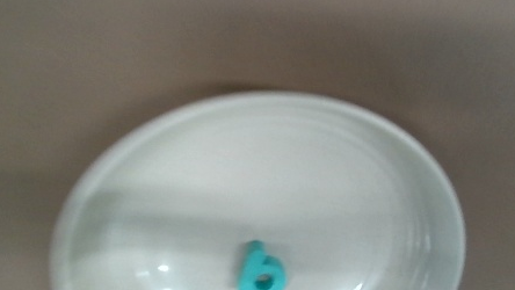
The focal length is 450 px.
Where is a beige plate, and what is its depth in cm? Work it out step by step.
Pixel: (302, 156)
Opposite edges: (51, 282), (463, 227)
Span in pixels = √((463 - 51)² + (282 - 227)²) = 416 px
True span ≈ 19.6 cm
Depth = focal length · true span / span in pixels = 450 · 19.6 / 416 = 21.2 cm
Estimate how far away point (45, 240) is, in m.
0.224
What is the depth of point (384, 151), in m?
0.207
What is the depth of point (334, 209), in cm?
22.8
